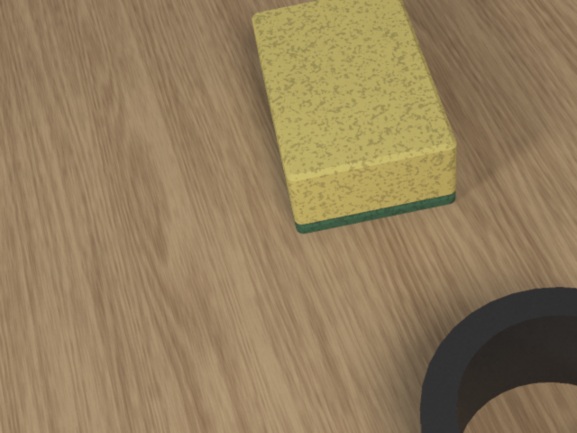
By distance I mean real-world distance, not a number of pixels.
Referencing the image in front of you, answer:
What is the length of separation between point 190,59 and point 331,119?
127 mm

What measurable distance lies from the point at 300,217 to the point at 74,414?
128 mm

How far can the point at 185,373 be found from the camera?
41.5 centimetres

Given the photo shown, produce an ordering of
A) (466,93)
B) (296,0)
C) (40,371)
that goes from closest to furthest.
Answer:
(40,371)
(466,93)
(296,0)

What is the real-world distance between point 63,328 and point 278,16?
182mm

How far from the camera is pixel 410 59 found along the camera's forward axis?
45.9 centimetres

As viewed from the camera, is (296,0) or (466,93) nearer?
(466,93)

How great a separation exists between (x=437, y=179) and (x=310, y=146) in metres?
0.058

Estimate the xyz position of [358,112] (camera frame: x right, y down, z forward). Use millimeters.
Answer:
(31, -46, 442)

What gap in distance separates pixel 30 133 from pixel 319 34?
159 mm

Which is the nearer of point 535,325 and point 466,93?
point 535,325

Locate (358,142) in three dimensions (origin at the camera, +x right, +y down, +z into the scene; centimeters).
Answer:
(3.0, -3.2, 43.0)

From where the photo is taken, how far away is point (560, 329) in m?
0.362

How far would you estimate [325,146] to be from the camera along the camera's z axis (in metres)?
0.431

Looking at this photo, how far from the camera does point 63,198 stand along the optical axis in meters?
0.484

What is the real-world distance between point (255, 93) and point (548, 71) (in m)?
0.148

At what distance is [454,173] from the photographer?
0.438 m

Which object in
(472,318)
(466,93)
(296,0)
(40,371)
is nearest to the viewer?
(472,318)

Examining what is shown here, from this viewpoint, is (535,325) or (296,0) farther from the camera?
(296,0)

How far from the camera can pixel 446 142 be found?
0.424 metres

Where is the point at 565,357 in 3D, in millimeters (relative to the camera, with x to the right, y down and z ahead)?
(105, 53, 376)

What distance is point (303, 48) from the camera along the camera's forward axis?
1.552 ft

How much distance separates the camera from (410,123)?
434 millimetres
